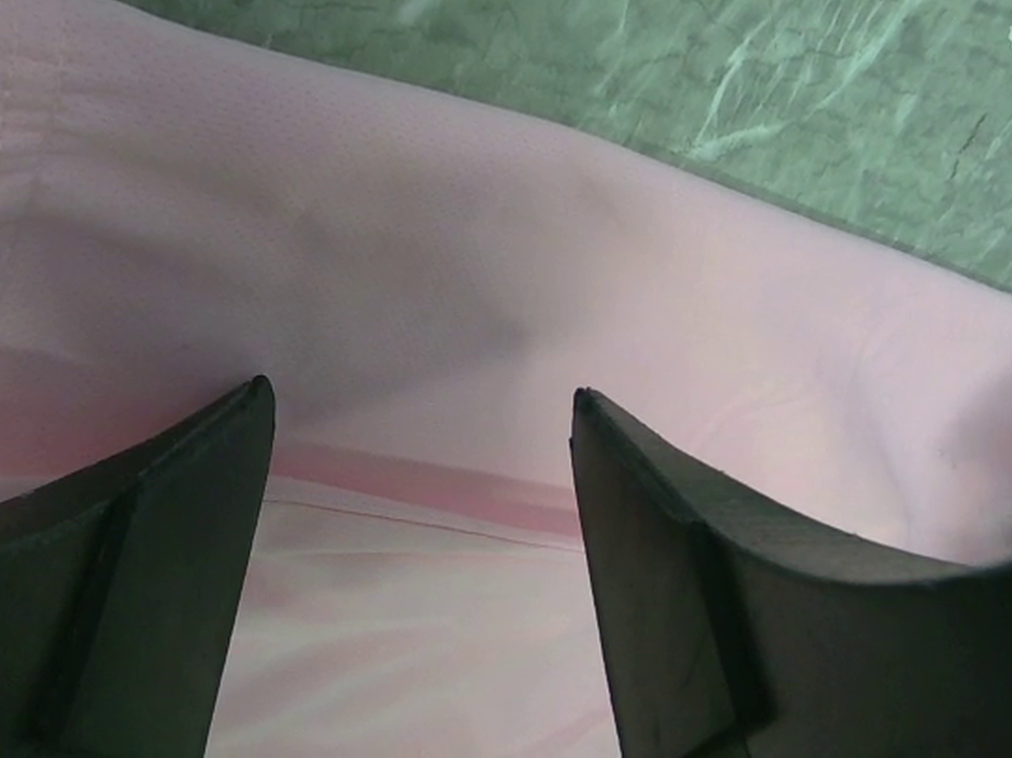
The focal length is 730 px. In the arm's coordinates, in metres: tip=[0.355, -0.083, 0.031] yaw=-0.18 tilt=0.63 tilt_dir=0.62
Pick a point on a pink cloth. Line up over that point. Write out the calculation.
Pink cloth: at (135, 211)
Spot straight below the gripper: (385, 360)
Offset right in the picture: about -0.047 m
Offset up in the picture: about 0.041 m
Picture right, in the arm's axes = (cos(yaw), sin(yaw)) = (cos(-0.18), sin(-0.18)) = (0.984, -0.179)
Picture up, in the arm's axes = (-sin(yaw), cos(yaw)) = (0.179, 0.984)
Move = offset right * picture right + offset up * picture up = -0.047 * (0.984, -0.179) + 0.041 * (0.179, 0.984) = (-0.039, 0.049) m
Goal = tip + move = (0.355, -0.083) + (-0.039, 0.049) = (0.316, -0.034) m
Length of the move = sqrt((-0.039)^2 + 0.049^2) = 0.063 m
Lined up to begin with (within 0.02 m)? 0.063 >= 0.02, so no
